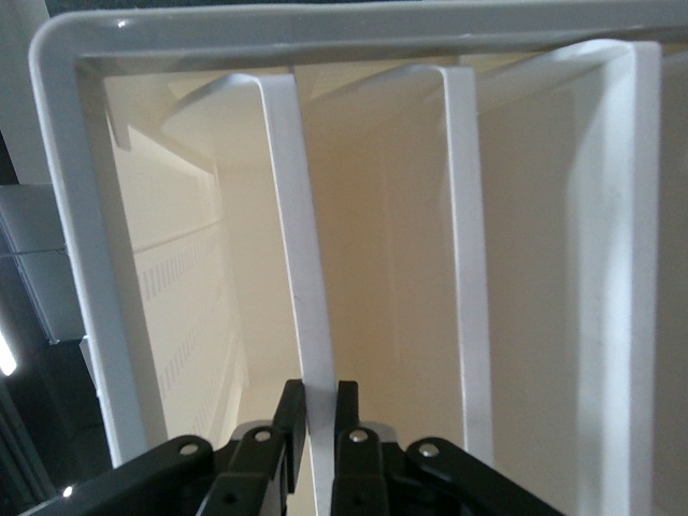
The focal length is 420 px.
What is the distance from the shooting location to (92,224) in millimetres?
133

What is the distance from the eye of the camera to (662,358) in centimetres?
21.5

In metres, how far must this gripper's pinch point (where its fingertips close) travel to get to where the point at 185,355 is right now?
0.12

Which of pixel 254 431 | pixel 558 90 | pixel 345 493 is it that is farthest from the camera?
pixel 558 90

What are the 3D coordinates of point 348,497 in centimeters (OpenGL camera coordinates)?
(0.0, -4.9, -8.7)

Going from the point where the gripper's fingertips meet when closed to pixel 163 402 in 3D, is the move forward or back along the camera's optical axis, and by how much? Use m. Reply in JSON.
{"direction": "forward", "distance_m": 0.028}

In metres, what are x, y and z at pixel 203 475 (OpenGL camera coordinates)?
(-0.038, -0.056, -0.108)

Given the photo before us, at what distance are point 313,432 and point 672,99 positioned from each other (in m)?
0.21

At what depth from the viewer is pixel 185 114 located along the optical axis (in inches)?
7.20

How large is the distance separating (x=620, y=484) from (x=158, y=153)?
279 millimetres

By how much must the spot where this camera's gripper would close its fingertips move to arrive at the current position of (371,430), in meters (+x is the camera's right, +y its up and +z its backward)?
(0.017, 0.013, 0.043)

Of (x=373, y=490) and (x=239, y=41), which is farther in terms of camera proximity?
(x=239, y=41)

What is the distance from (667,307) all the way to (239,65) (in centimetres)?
23.0

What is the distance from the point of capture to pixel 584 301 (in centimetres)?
19.1

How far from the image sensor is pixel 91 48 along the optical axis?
0.414 feet

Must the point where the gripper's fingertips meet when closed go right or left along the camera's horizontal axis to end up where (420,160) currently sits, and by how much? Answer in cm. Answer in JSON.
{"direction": "right", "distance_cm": 4.4}

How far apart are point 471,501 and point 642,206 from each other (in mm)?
133

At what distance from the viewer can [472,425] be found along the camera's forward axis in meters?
0.17

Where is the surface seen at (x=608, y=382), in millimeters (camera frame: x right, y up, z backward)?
(115, -52, -181)

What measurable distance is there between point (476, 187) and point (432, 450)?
0.310 ft

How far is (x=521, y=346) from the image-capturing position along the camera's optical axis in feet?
0.77

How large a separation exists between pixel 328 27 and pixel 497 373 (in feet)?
0.69

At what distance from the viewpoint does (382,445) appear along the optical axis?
0.12 m

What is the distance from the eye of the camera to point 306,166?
0.14 metres

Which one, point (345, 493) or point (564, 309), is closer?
point (345, 493)

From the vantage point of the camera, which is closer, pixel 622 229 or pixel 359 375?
pixel 622 229

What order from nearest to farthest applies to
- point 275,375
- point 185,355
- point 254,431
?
point 254,431 < point 185,355 < point 275,375
